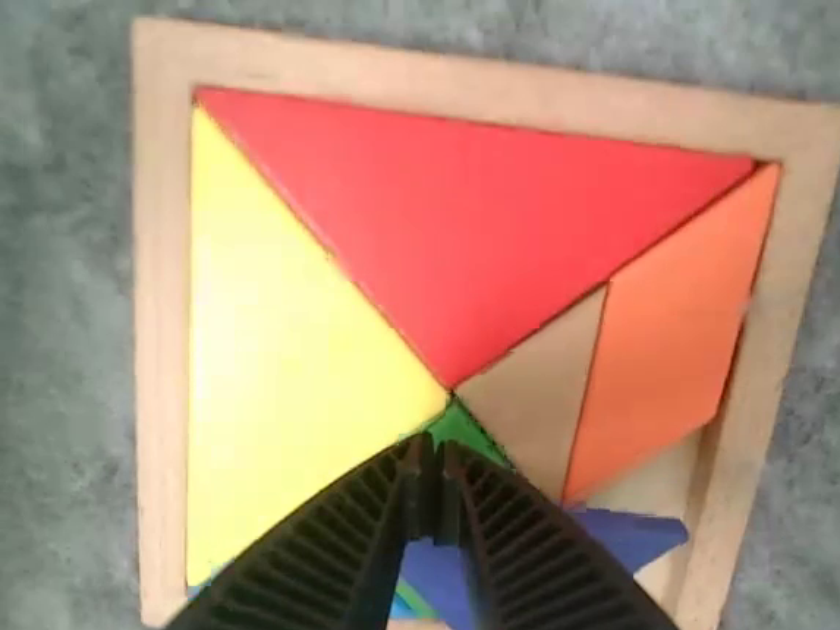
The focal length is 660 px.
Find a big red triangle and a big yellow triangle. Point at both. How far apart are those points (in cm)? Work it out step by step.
Big red triangle: pixel (469, 220), depth ≈ 11.9 cm
Big yellow triangle: pixel (295, 368), depth ≈ 12.8 cm
Offset in the image plane ≈ 4.3 cm
Depth offset = 12.8 - 11.9 = 0.9 cm
Total distance = sqrt(offset in the image plane^2 + depth offset^2) = sqrt(4.3^2 + 0.9^2) = 4.4 cm
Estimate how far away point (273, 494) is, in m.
0.136
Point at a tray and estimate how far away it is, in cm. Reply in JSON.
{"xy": [484, 81], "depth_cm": 11.3}
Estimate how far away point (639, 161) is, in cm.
11.6
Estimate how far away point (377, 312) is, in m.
0.125
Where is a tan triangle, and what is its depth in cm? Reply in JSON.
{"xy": [535, 397], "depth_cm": 12.8}
